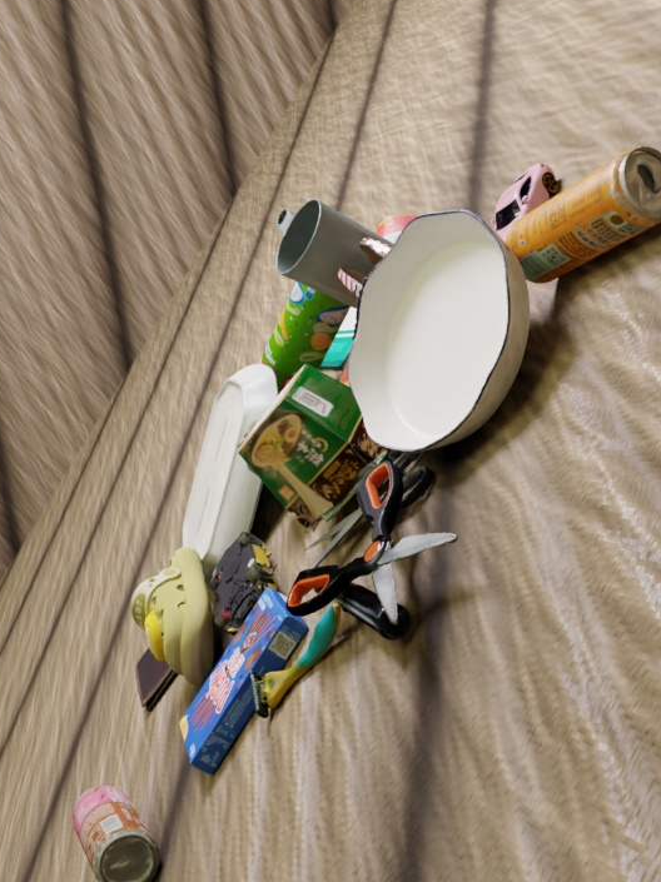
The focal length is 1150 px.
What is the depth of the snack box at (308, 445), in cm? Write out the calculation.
Edges: (350, 389), (273, 496)
Physical size parallel to the image plane ≈ 12.2 cm
Size in pixels = sqrt((350 - 273)^2 + (496 - 389)^2) = 132 px
Depth = focal length * physical size / size in pixels = 1150 * 12.2 / 132 = 106.3 cm
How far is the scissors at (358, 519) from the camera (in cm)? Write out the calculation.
Edges: (305, 551), (427, 466)
Physical size parallel to the image plane ≈ 13.0 cm
Size in pixels = sqrt((427 - 305)^2 + (551 - 466)^2) = 149 px
Depth = focal length * physical size / size in pixels = 1150 * 13.0 / 149 = 100.3 cm
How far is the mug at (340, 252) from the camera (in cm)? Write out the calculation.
Edges: (280, 214), (374, 267)
Physical size parallel to the image plane ≈ 11.3 cm
Size in pixels = sqrt((374 - 280)^2 + (267 - 214)^2) = 108 px
Depth = focal length * physical size / size in pixels = 1150 * 11.3 / 108 = 120.3 cm
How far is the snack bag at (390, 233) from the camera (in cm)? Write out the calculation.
Edges: (405, 214), (339, 380)
Physical size parallel to the image plane ≈ 18.9 cm
Size in pixels = sqrt((405 - 339)^2 + (380 - 214)^2) = 179 px
Depth = focal length * physical size / size in pixels = 1150 * 18.9 / 179 = 121.4 cm
